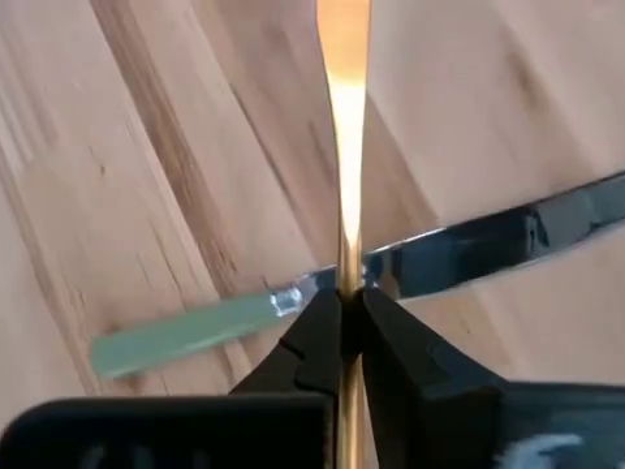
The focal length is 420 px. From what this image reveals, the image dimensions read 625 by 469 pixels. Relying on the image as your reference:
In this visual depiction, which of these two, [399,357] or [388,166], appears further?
[388,166]

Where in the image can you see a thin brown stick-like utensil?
[343, 155]

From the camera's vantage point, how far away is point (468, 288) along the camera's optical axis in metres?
0.134

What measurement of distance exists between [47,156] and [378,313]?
194mm

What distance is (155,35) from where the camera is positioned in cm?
17.5

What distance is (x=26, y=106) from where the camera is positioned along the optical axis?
8.26 inches

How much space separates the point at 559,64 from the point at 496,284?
66mm

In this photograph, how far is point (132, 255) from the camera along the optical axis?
0.188m

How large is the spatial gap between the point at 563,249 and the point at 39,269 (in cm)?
23.1

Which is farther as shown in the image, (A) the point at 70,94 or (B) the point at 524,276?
(A) the point at 70,94

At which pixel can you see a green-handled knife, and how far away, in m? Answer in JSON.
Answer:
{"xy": [379, 275], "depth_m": 0.141}

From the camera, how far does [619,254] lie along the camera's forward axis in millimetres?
117

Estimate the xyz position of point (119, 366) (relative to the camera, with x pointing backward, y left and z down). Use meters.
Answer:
(-0.182, 0.084, 0.058)

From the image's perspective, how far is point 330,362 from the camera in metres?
0.067

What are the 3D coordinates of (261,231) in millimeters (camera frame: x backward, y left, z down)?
(-161, 20, -1)

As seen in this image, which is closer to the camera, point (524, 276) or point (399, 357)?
point (399, 357)

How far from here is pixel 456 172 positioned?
0.436 feet

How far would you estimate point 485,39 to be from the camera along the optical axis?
0.417 feet

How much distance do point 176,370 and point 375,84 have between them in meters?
0.142
